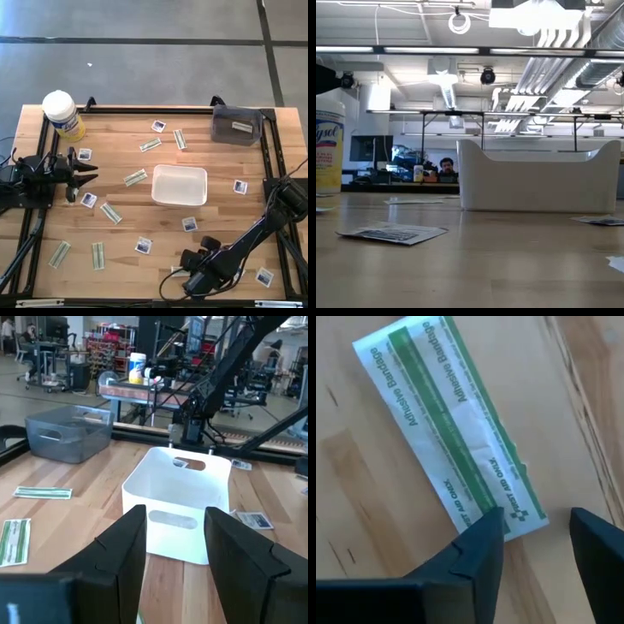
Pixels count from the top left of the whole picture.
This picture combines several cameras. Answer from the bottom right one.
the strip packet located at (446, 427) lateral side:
Left
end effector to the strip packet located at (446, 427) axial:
0.008m
